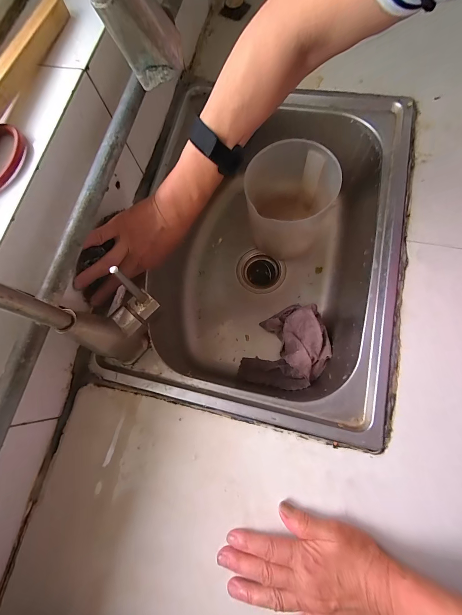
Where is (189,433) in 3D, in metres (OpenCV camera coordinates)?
(-0.055, 0.166, 0.350)

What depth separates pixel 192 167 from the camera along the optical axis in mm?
304

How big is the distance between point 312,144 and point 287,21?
0.939ft

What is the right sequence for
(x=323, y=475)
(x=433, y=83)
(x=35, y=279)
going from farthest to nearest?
(x=433, y=83) > (x=323, y=475) > (x=35, y=279)

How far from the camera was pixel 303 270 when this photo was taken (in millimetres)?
601

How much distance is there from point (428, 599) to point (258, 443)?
0.644 feet

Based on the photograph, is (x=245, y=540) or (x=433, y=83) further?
(x=433, y=83)

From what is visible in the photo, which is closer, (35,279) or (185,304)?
(35,279)

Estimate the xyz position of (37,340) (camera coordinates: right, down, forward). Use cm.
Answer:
(-18.2, 3.1, 25.1)

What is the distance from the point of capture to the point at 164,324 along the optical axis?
549 mm

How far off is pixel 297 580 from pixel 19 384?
34.1cm

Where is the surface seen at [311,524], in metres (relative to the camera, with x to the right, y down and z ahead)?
(0.090, 0.244, 0.300)

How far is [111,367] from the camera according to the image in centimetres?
37.6

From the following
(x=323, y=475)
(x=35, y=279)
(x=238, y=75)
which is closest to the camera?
(x=238, y=75)

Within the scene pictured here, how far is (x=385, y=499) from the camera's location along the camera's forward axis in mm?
313

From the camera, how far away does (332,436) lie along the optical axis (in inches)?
13.03

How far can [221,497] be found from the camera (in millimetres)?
328

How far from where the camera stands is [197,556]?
1.054ft

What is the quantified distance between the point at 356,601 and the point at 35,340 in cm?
40.3

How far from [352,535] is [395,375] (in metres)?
0.188

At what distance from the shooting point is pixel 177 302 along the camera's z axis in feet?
1.890

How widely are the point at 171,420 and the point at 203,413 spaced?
0.043m

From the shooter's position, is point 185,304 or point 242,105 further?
point 185,304
